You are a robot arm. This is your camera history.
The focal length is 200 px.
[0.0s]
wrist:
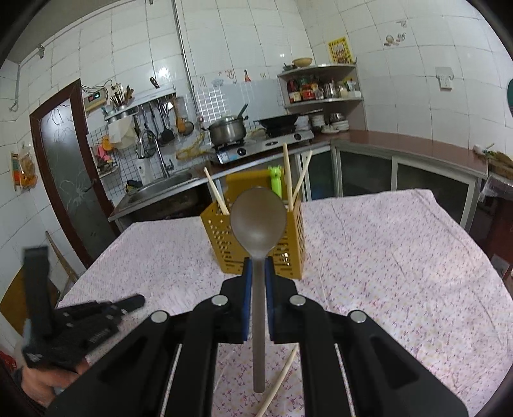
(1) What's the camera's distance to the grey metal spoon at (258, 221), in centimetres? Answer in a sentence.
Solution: The estimated depth of the grey metal spoon at (258, 221) from the camera is 12.7 cm.
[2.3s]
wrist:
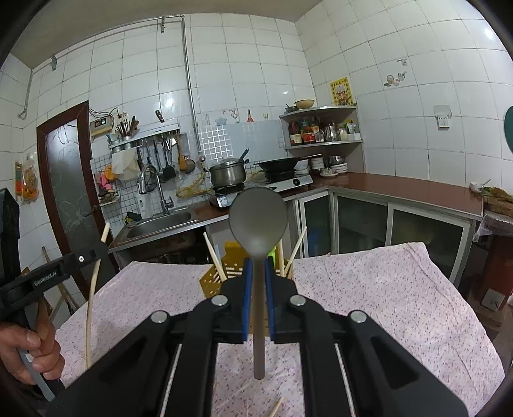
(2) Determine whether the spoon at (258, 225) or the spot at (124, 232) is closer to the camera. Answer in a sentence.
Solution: Between the spot at (124, 232) and the spoon at (258, 225), the nearer to the camera turns out to be the spoon at (258, 225).
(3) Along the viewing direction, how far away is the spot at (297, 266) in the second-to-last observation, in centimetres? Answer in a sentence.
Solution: In camera coordinates, the spot at (297, 266) in the second-to-last observation has a depth of 30.4 cm.
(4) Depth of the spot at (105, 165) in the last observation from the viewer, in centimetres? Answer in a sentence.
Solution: Seen from the camera, the spot at (105, 165) in the last observation lies at a depth of 120.6 cm.
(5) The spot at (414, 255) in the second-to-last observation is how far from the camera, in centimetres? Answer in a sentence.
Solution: The estimated depth of the spot at (414, 255) in the second-to-last observation from the camera is 27.0 cm.
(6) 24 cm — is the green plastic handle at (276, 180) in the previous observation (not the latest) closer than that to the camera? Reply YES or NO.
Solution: NO.
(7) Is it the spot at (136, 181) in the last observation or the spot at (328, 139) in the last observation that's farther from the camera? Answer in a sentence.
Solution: Between the spot at (136, 181) in the last observation and the spot at (328, 139) in the last observation, the object deeper in the scene is the spot at (328, 139) in the last observation.
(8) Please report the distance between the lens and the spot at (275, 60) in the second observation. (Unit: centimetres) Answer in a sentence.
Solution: The spot at (275, 60) in the second observation has a depth from the camera of 161.3 cm.
